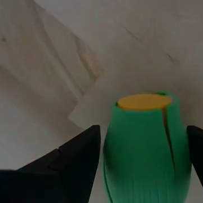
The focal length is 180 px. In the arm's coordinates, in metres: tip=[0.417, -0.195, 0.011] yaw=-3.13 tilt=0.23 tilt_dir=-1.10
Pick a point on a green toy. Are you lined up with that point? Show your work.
Green toy: at (145, 147)
Going straight down, the gripper lands at: (143, 135)
Offset right in the picture ~ 0.001 m
Offset up in the picture ~ 0.000 m
Picture right, in the arm's axes = (cos(yaw), sin(yaw)) = (cos(-3.13), sin(-3.13)) = (-1.000, -0.012)
Picture up, in the arm's axes = (-sin(yaw), cos(yaw)) = (0.012, -1.000)
Move = offset right * picture right + offset up * picture up = 0.001 * (-1.000, -0.012) + 0.000 * (0.012, -1.000) = (-0.001, 0.000) m
Target = tip + move = (0.417, -0.195) + (-0.001, 0.000) = (0.416, -0.195) m
Distance to move = sqrt((-0.001)**2 + 0.000**2) = 0.001 m
Lined up (within 0.02 m)? 0.001 < 0.02, so yes
